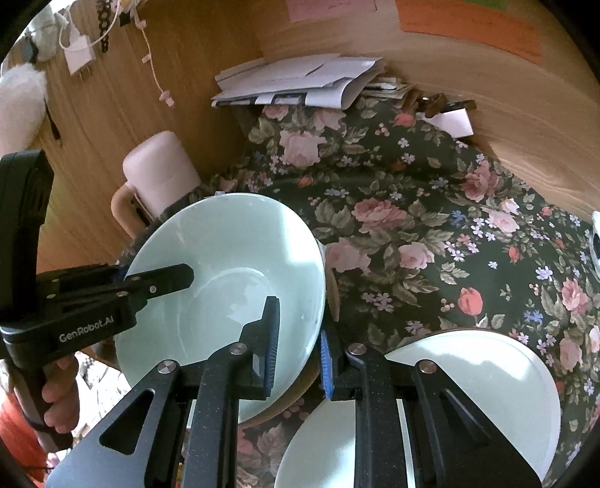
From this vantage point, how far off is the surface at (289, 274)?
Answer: 148 mm
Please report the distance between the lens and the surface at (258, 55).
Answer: 320 mm
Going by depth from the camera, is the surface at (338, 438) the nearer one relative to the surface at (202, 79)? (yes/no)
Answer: yes
